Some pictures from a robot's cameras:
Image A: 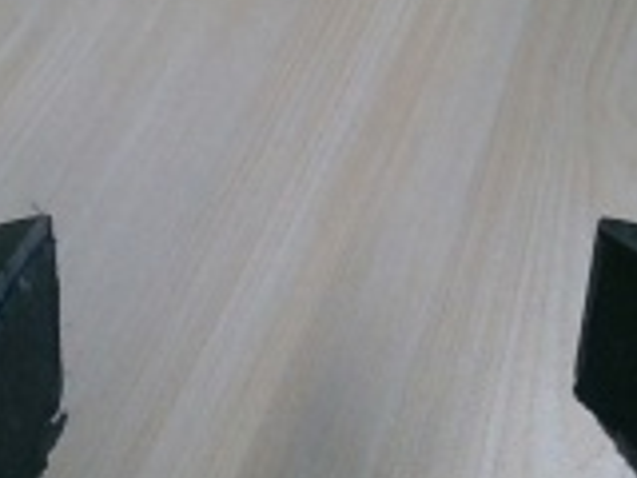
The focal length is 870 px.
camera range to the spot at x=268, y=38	9.0 inches
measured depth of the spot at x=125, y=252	7.5 inches
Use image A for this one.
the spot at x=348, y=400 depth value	7.1 inches
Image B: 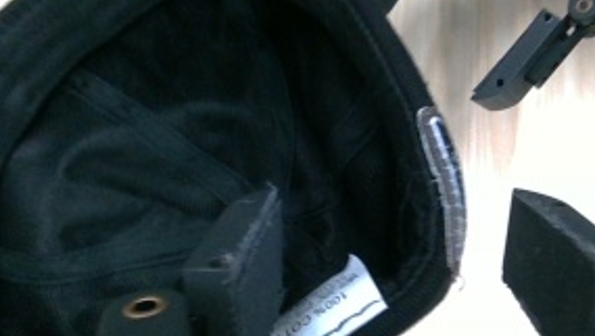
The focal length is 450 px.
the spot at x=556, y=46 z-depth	6.3 inches
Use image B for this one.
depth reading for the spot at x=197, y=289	2.8 inches
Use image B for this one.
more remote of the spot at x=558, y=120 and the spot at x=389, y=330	The spot at x=558, y=120
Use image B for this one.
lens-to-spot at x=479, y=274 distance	7.5 inches
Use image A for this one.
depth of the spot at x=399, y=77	9.0 inches
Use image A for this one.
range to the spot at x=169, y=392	6.9 inches
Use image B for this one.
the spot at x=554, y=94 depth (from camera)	8.8 inches
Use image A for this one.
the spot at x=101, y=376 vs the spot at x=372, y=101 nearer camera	The spot at x=101, y=376
